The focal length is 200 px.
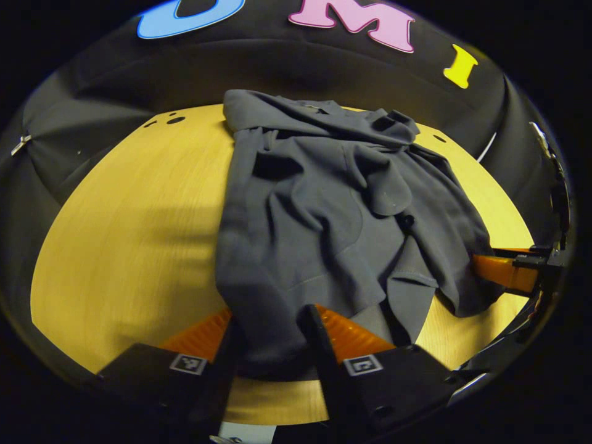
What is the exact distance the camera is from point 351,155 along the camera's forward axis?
0.630 feet

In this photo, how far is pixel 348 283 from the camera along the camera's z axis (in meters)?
0.14

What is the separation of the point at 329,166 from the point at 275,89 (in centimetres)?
44.0

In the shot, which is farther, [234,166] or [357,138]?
[357,138]

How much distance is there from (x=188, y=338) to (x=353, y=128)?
13.80 inches

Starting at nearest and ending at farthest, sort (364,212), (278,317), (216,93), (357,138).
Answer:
(278,317) < (364,212) < (357,138) < (216,93)

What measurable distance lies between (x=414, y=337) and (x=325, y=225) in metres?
0.14

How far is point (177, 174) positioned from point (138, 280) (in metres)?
0.17

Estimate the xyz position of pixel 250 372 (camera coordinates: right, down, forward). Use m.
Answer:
(-0.026, 0.109, 0.088)

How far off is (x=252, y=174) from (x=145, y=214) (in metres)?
0.14

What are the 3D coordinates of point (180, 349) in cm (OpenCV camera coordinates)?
(-5.3, 7.0, 6.3)

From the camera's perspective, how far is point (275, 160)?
19.8 centimetres

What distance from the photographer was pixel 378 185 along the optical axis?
7.75 inches

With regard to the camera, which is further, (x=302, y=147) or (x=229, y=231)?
(x=302, y=147)

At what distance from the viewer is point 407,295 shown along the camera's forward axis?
0.14 m

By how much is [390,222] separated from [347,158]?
0.289ft

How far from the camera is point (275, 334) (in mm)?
106

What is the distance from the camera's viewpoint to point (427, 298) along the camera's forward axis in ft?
0.44

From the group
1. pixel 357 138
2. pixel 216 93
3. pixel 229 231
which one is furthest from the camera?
pixel 216 93

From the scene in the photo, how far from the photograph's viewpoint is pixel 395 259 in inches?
6.58

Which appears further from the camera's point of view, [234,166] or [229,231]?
[234,166]

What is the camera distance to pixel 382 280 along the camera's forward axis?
15.2cm

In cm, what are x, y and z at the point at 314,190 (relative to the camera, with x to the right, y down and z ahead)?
(1.9, -3.6, 19.6)
